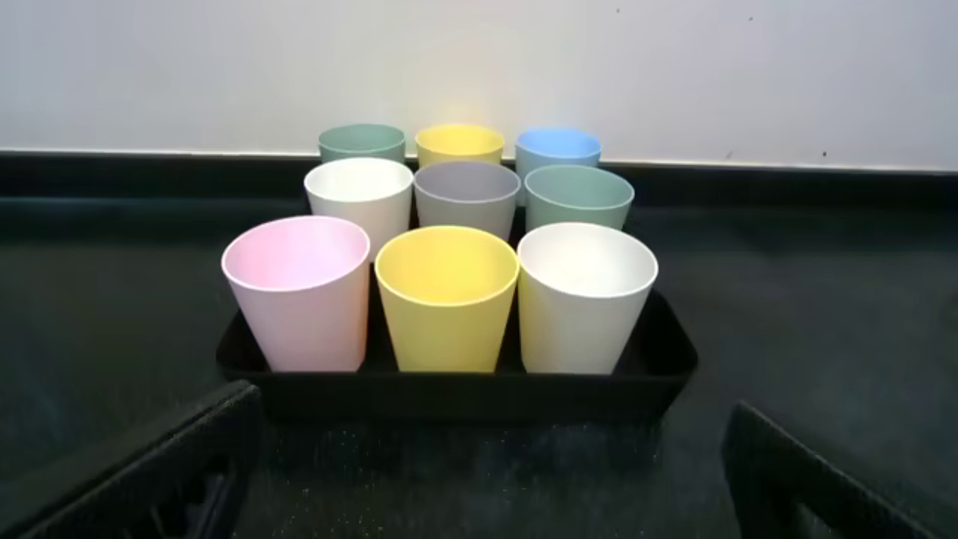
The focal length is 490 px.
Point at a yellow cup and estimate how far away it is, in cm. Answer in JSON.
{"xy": [446, 267], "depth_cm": 29.5}
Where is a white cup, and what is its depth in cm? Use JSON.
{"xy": [590, 267], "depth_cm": 30.8}
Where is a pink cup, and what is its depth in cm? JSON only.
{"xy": [294, 261], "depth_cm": 29.5}
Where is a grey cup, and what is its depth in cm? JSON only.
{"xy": [467, 189], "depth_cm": 38.2}
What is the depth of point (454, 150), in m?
0.459
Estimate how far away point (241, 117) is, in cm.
48.8
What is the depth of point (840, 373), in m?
0.321
